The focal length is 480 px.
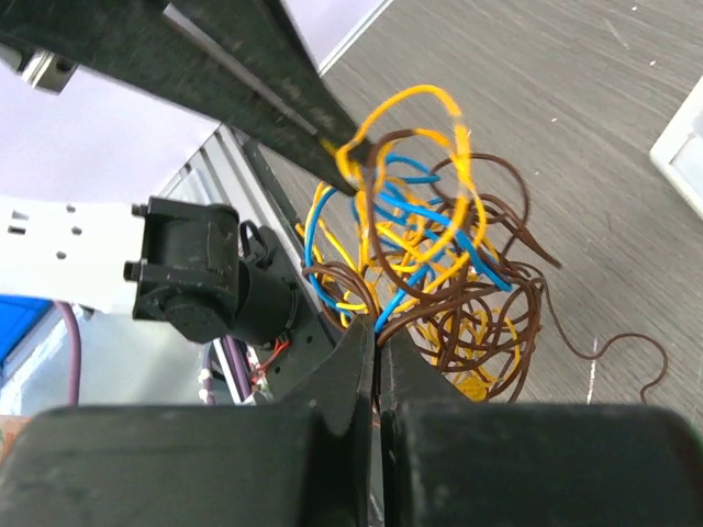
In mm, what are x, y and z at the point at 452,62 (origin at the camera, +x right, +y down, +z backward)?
(93, -185, -432)

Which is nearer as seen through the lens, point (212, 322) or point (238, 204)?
point (212, 322)

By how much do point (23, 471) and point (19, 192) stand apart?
2.203ft

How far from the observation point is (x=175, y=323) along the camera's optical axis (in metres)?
0.338

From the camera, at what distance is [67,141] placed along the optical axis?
571 millimetres

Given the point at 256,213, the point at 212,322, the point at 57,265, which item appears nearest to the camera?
the point at 57,265

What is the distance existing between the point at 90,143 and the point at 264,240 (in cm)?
27.4

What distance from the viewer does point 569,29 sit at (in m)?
0.368

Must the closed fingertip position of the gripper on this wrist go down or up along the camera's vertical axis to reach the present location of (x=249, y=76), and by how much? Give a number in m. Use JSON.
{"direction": "up", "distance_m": 0.060}

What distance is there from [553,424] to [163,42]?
97mm

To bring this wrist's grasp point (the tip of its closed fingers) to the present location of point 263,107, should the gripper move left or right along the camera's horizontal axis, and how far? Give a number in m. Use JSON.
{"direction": "left", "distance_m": 0.028}

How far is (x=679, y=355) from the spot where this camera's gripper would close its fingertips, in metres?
0.203

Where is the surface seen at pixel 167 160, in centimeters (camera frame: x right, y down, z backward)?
(-23.8, -13.3, -63.7)

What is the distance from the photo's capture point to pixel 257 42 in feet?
0.330

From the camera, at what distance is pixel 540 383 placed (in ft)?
0.941

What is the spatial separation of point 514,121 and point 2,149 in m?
0.543

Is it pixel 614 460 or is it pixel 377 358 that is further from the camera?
pixel 377 358

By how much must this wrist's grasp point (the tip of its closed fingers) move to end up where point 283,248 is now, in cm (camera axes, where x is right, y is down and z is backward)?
(-7.3, -3.4, -32.5)

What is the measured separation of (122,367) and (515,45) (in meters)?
0.534

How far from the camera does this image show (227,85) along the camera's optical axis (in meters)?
0.103

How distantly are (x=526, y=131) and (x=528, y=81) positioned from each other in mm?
47

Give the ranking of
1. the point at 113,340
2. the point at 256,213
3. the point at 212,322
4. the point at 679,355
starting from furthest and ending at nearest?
the point at 113,340
the point at 256,213
the point at 212,322
the point at 679,355

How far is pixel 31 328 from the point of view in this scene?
74.2 cm

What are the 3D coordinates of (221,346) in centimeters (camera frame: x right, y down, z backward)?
(-12.6, 8.1, -47.3)

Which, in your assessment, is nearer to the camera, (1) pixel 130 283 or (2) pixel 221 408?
(2) pixel 221 408

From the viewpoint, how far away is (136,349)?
22.06 inches

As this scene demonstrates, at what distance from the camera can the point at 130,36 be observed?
0.092 meters
